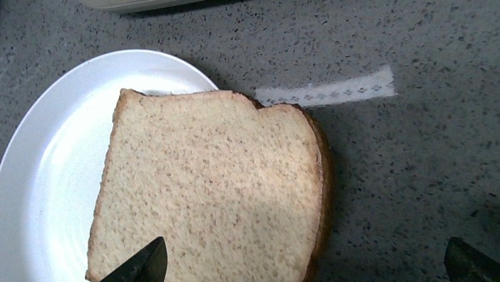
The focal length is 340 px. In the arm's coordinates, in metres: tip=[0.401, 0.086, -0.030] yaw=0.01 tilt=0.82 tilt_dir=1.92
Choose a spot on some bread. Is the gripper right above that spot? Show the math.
Bread: pixel (213, 209)
Going straight down, the gripper lands at: (318, 248)
Gap right in the image: about -0.048 m
Gap up in the image: about 0.016 m
Image right, in the arm's axes = (cos(yaw), sin(yaw)) = (cos(0.01), sin(0.01)) = (1.000, 0.010)
Image up, in the arm's axes = (-sin(yaw), cos(yaw)) = (-0.010, 1.000)
Move = gap right * image right + gap up * image up = -0.048 * (1.000, 0.010) + 0.016 * (-0.010, 1.000) = (-0.048, 0.016) m
New position = tip + move = (0.401, 0.086) + (-0.048, 0.016) = (0.353, 0.102) m
Distance to move = sqrt((-0.048)^2 + 0.016^2) = 0.051 m
Lined up (within 0.02 m)? 0.051 >= 0.02, so no
